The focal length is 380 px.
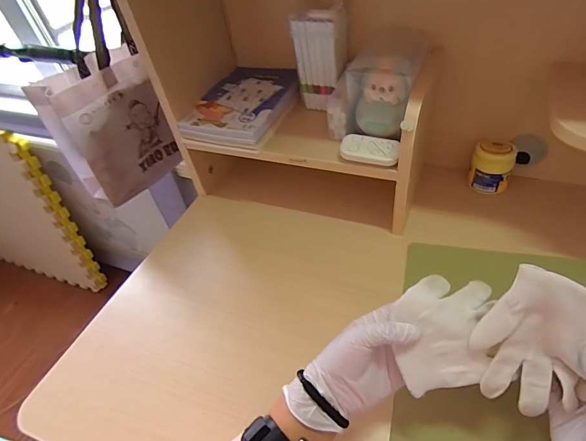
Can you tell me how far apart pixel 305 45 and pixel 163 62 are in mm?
198

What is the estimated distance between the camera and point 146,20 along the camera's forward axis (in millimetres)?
502

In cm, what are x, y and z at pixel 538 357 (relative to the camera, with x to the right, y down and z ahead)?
(21.8, 12.2, 31.6)

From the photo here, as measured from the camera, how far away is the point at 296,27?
52.8 centimetres

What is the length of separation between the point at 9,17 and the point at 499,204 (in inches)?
50.03

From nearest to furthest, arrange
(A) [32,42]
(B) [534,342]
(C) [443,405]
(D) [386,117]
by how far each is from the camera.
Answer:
(B) [534,342]
(C) [443,405]
(D) [386,117]
(A) [32,42]

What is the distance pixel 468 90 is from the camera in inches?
21.59

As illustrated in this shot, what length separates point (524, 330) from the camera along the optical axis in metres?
0.318

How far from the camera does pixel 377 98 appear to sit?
1.639 ft

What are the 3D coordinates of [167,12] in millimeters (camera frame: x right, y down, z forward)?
(-168, -281, 539)

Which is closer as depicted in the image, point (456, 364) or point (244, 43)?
point (456, 364)

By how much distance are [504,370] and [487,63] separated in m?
0.409

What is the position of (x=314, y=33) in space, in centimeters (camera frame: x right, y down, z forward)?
(3.2, -25.6, 52.8)

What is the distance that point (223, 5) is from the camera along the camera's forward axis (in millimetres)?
631

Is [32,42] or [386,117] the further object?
[32,42]

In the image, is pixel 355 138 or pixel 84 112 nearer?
pixel 355 138

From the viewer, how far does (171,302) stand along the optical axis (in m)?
0.541

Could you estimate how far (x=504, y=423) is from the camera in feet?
1.165

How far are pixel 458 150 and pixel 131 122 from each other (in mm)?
535

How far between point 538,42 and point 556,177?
209 millimetres

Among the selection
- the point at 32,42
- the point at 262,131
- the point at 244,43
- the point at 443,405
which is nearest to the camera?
the point at 443,405

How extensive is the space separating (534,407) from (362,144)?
0.343 meters

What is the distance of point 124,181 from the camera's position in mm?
661
